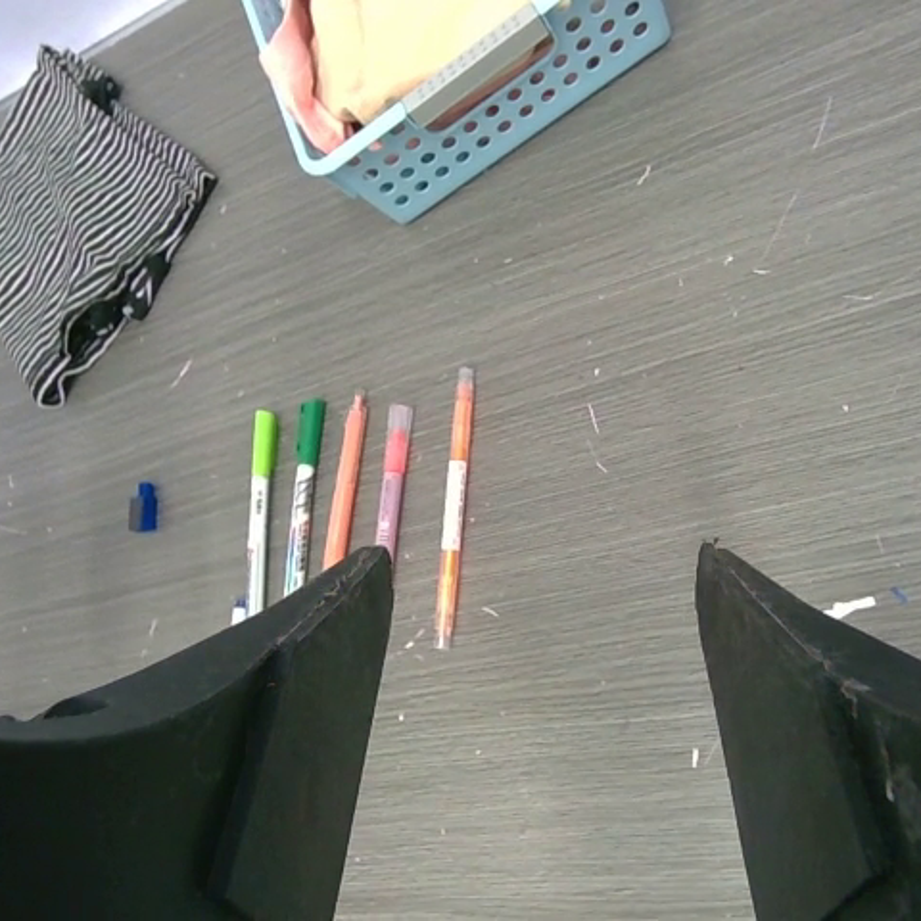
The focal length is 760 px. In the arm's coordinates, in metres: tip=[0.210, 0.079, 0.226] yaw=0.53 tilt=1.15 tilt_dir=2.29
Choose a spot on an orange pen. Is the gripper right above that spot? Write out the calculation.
Orange pen: pixel (463, 421)
Where the gripper would land: (733, 610)
Error right in the picture ~ -0.140 m
Error up in the picture ~ 0.105 m
Picture right, in the arm's axes = (cos(yaw), sin(yaw)) = (cos(0.53), sin(0.53)) = (0.863, 0.506)
Picture up, in the arm's axes = (-sin(yaw), cos(yaw)) = (-0.506, 0.863)
Move = error right * picture right + error up * picture up = -0.140 * (0.863, 0.506) + 0.105 * (-0.506, 0.863) = (-0.174, 0.020) m
Target = tip + move = (0.210, 0.079) + (-0.174, 0.020) = (0.036, 0.099) m
Distance to move = sqrt((-0.174)**2 + 0.020**2) = 0.175 m
Lined up (within 0.02 m)? 0.175 >= 0.02, so no
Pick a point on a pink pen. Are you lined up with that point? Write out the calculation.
Pink pen: pixel (398, 413)
Where the gripper would land: (733, 610)
Error right in the picture ~ -0.180 m
Error up in the picture ~ 0.114 m
Picture right, in the arm's axes = (cos(yaw), sin(yaw)) = (cos(0.53), sin(0.53)) = (0.863, 0.506)
Picture up, in the arm's axes = (-sin(yaw), cos(yaw)) = (-0.506, 0.863)
Move = error right * picture right + error up * picture up = -0.180 * (0.863, 0.506) + 0.114 * (-0.506, 0.863) = (-0.213, 0.007) m
Target = tip + move = (0.210, 0.079) + (-0.213, 0.007) = (-0.003, 0.086) m
Distance to move = sqrt((-0.213)**2 + 0.007**2) = 0.213 m
Lined up (within 0.02 m)? 0.213 >= 0.02, so no
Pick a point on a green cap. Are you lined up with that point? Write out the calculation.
Green cap: pixel (313, 411)
Where the gripper would land: (733, 610)
Error right in the picture ~ -0.242 m
Error up in the picture ~ 0.123 m
Picture right, in the arm's axes = (cos(yaw), sin(yaw)) = (cos(0.53), sin(0.53)) = (0.863, 0.506)
Picture up, in the arm's axes = (-sin(yaw), cos(yaw)) = (-0.506, 0.863)
Move = error right * picture right + error up * picture up = -0.242 * (0.863, 0.506) + 0.123 * (-0.506, 0.863) = (-0.271, -0.016) m
Target = tip + move = (0.210, 0.079) + (-0.271, -0.016) = (-0.061, 0.063) m
Distance to move = sqrt((-0.271)**2 + (-0.016)**2) = 0.271 m
Lined up (within 0.02 m)? 0.271 >= 0.02, so no
